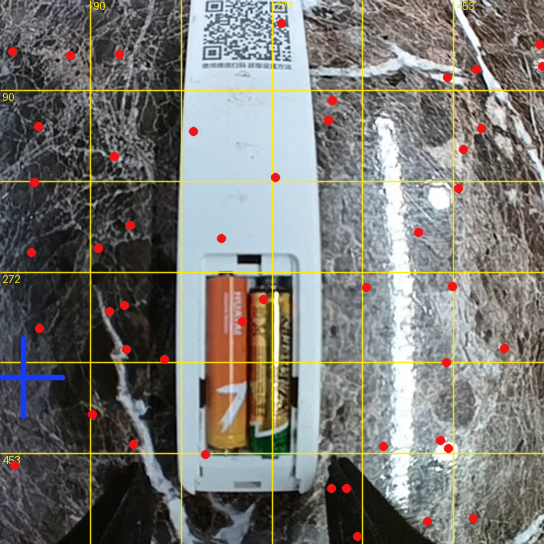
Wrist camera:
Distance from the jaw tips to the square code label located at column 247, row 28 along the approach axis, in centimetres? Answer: Roughly 5.7 centimeters.
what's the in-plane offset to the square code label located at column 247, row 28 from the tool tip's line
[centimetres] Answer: 0.2 centimeters right, 11.2 centimeters up.
